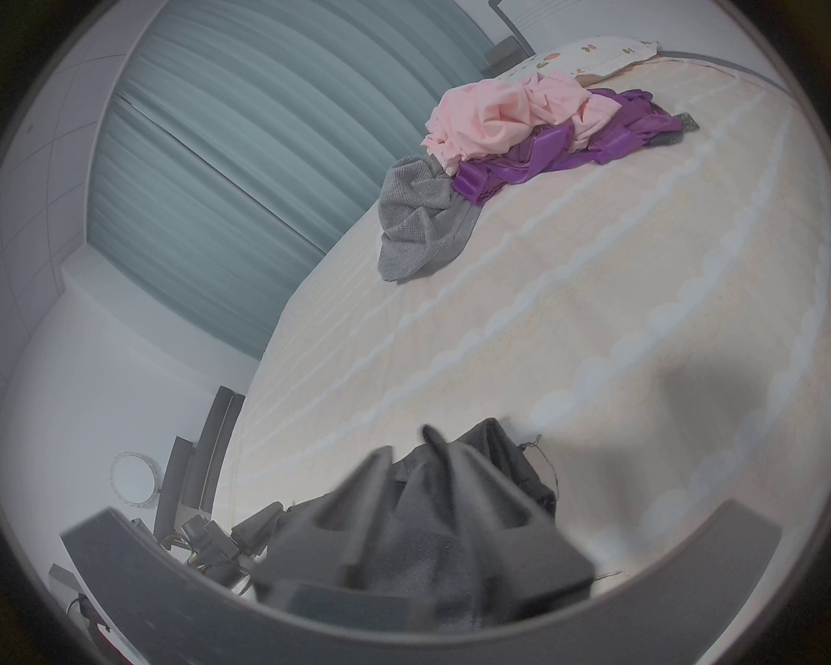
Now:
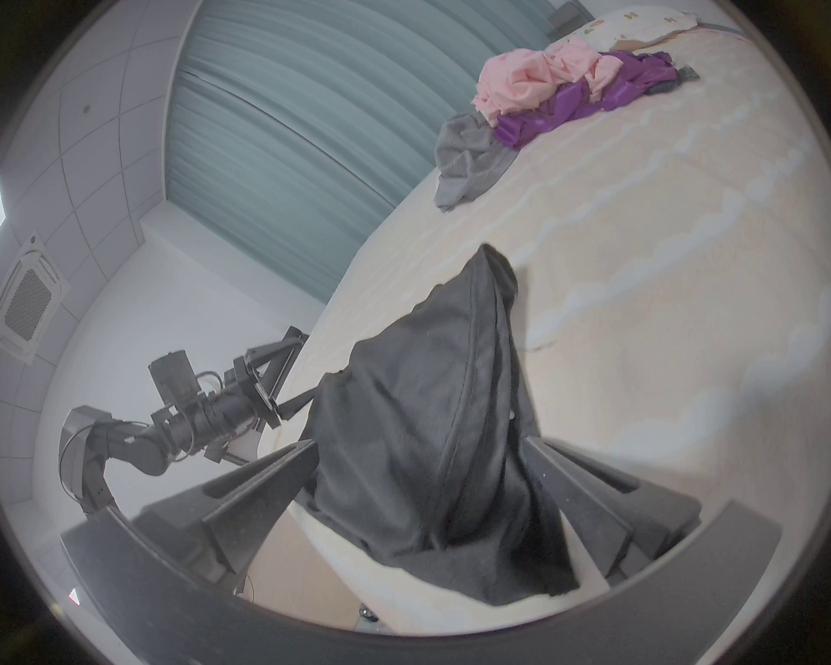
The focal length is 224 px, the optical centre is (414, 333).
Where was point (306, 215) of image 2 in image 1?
[230, 264]
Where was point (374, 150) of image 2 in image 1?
[302, 193]
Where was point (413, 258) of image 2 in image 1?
[360, 350]
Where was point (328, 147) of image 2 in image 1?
[253, 189]
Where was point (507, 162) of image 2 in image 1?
[471, 222]
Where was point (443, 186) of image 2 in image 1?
[389, 250]
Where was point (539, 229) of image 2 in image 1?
[573, 368]
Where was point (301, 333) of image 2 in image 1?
[233, 393]
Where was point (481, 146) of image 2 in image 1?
[439, 201]
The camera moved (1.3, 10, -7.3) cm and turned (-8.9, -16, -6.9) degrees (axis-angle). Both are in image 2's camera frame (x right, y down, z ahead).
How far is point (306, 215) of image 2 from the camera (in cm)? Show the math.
Same point in image 1: (230, 264)
Lens distortion: too large to triangulate
Estimated depth ≈ 172.3 cm
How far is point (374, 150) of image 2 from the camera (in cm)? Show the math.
Same point in image 1: (302, 193)
Lens distortion: too large to triangulate
Estimated depth ≈ 123.2 cm
